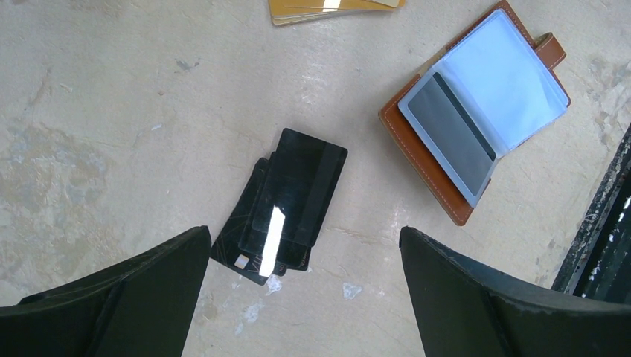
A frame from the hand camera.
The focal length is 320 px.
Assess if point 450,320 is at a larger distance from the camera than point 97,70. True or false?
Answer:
false
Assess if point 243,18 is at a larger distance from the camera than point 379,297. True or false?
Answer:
false
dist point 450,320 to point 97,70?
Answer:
Around 290 millimeters, point to point.
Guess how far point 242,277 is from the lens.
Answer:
Estimated at 279 millimeters.
